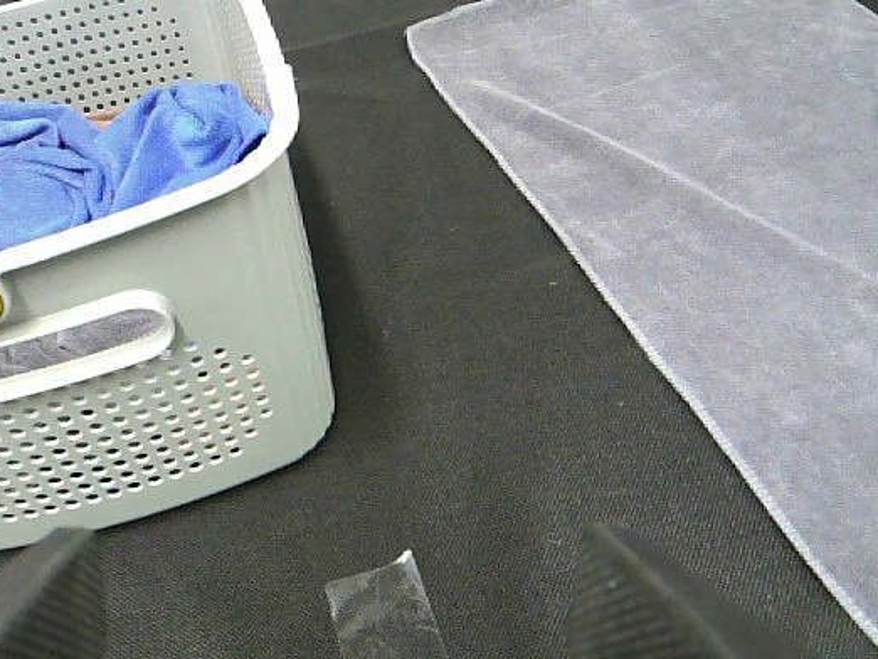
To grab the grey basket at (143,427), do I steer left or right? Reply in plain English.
The answer is left.

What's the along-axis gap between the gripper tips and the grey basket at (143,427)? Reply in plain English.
Approximately 9.5 in.

